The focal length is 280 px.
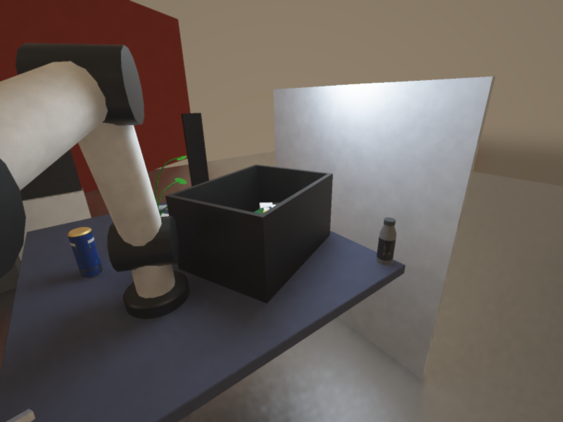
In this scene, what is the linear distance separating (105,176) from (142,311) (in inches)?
12.31

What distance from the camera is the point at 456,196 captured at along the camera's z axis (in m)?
0.917

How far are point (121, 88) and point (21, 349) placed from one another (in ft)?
1.817

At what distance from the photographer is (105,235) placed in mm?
1009

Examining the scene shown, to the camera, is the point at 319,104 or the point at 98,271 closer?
the point at 98,271

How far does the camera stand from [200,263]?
74.0cm

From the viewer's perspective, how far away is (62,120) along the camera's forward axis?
0.302m

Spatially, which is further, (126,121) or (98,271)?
(98,271)

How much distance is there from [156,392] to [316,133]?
3.846ft

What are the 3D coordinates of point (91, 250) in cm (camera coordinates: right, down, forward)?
(-50.4, 10.4, 75.0)

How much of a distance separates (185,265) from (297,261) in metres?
0.309

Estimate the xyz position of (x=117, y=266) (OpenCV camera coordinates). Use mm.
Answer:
(-337, 113, 579)

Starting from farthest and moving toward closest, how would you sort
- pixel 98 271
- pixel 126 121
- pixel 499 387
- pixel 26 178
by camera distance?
pixel 499 387 > pixel 98 271 > pixel 126 121 > pixel 26 178

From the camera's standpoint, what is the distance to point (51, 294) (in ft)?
2.323

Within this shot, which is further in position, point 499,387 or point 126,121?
point 499,387

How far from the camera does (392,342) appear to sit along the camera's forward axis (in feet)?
4.227

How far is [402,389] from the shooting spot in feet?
3.818

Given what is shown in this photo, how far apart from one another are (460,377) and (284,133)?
4.601 ft

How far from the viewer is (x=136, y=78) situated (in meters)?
0.446

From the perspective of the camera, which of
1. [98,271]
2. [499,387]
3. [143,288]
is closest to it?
[143,288]

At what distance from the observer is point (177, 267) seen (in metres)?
0.809

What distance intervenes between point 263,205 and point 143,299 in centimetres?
40.5

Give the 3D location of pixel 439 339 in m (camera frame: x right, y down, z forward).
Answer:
(0.785, 0.638, 1.400)
